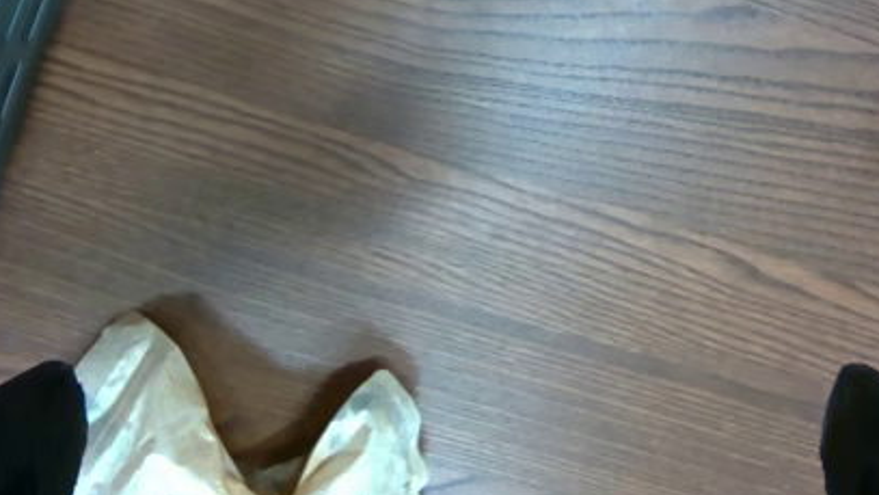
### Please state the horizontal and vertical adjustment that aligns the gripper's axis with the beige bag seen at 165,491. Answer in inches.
left: 4.9, down: 7.8

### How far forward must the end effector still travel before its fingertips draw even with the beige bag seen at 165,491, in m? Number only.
0.142

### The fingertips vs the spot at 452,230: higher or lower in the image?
lower

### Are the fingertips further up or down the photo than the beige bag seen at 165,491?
up

